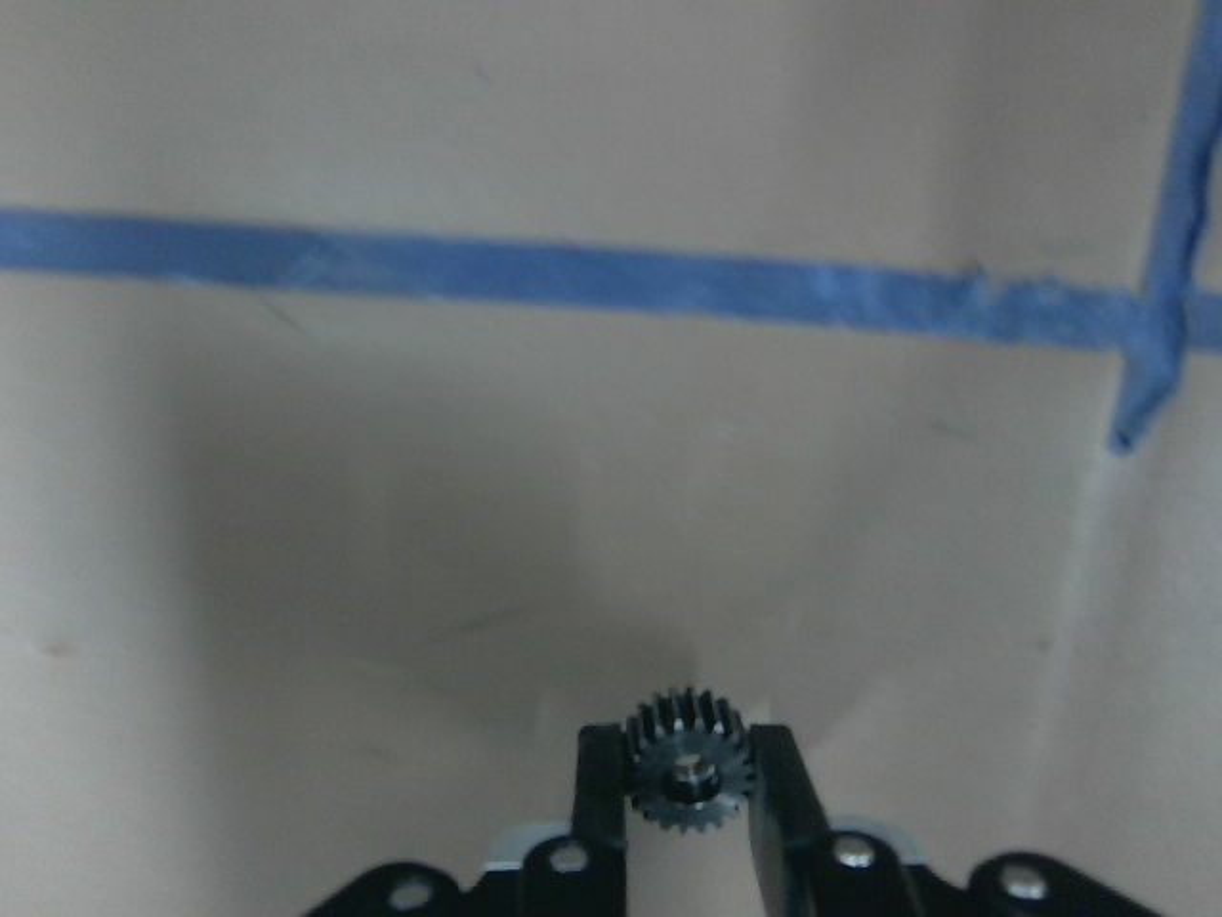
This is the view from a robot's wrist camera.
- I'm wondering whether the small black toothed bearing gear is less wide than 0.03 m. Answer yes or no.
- Yes
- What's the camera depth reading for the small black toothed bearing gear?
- Approx. 0.142 m
